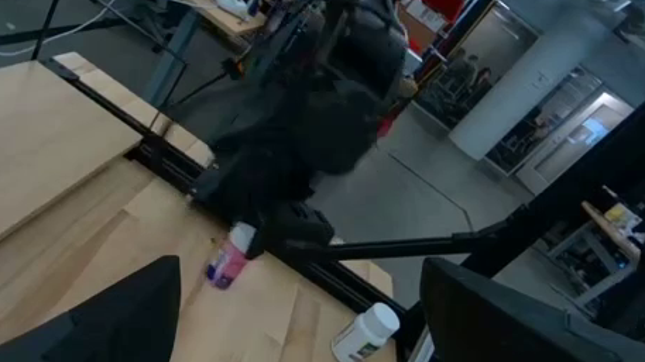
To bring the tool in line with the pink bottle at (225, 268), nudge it left.
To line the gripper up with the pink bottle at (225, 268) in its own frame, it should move 60 millimetres left and 195 millimetres down.
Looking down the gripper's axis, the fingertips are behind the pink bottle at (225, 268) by 374 millimetres.
